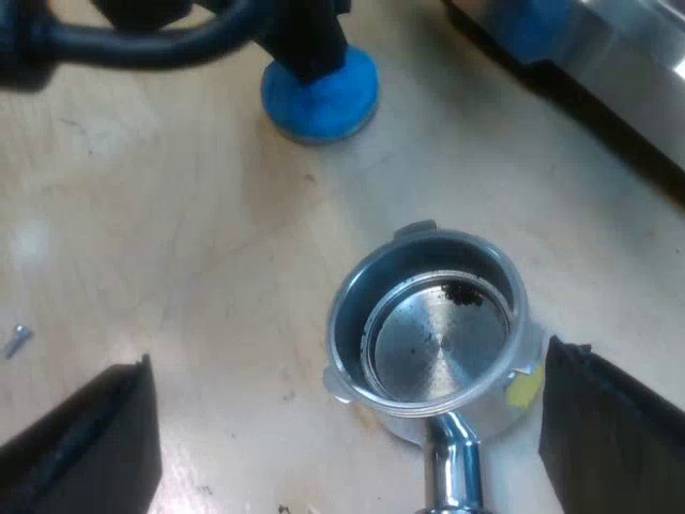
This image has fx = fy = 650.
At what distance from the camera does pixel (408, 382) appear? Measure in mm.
It's about 205 mm away.
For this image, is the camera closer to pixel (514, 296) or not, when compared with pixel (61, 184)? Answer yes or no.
yes
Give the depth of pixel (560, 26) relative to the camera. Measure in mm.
Approximately 237 mm.
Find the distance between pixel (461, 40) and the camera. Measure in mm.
About 291 mm from the camera.
